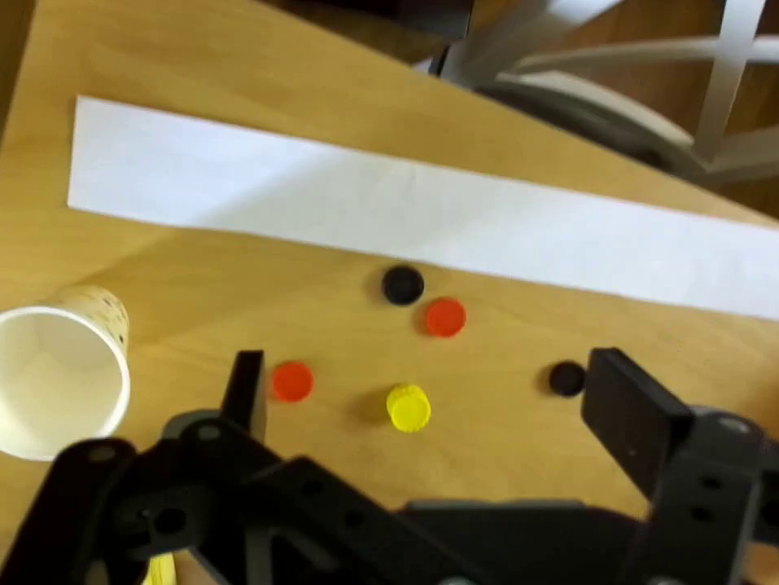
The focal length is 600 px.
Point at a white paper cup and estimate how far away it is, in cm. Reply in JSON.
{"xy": [39, 371], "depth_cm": 40.0}
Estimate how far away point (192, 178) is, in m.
0.415
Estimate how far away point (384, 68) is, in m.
0.419
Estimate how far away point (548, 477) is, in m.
0.521
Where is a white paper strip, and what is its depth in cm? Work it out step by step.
Pixel: (172, 169)
Edges: (442, 265), (460, 170)
Span in pixels = sqrt((460 - 442)^2 + (265 - 170)^2) = 97 px
Actual span ≈ 7.2 cm
Depth = focal length * actual span / span in pixels = 600 * 7.2 / 97 = 44.5 cm
